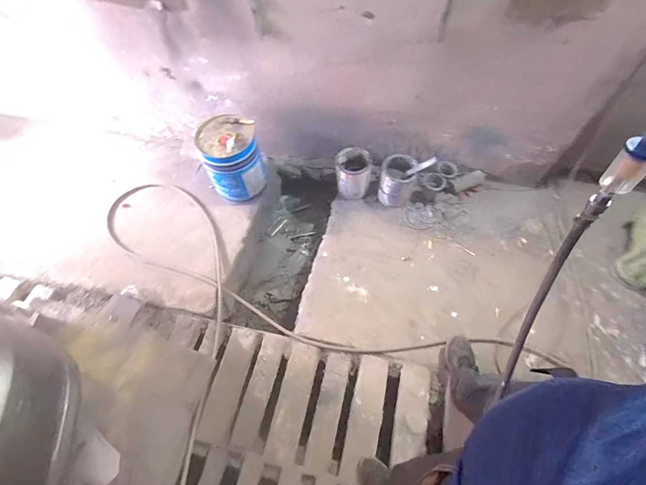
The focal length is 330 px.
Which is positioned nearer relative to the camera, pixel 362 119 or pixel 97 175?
pixel 362 119

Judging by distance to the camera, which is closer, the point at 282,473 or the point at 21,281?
the point at 282,473

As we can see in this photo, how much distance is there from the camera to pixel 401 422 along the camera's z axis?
3.950ft

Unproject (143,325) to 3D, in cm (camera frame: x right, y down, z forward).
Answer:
(-79.4, 36.9, 143.8)

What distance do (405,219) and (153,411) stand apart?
4.597 ft

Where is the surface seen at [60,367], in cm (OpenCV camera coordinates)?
(-73.2, 34.9, 90.8)

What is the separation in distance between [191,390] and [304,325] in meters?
0.55

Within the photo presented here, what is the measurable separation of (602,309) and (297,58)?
1756mm

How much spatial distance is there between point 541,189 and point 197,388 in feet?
6.64

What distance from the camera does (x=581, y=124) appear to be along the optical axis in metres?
1.49

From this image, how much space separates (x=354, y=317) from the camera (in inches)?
54.30

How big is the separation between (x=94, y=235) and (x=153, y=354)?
0.79 metres

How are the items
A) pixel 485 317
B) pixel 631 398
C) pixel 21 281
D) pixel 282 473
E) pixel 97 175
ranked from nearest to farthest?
pixel 631 398, pixel 282 473, pixel 485 317, pixel 21 281, pixel 97 175

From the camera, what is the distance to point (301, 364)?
1.33 meters

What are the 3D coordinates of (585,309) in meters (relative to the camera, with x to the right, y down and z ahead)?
(1.177, 0.302, 1.460)

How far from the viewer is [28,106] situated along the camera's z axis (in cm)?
198.9

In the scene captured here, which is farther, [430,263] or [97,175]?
[97,175]

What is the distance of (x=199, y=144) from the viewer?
152.4 cm

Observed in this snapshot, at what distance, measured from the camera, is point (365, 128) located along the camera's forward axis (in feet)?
5.49

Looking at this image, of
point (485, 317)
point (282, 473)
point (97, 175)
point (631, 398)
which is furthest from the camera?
point (97, 175)

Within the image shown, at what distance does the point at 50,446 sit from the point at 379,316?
108.6cm

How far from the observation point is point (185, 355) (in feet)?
4.59

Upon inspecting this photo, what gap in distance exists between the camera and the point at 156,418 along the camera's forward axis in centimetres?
127.6
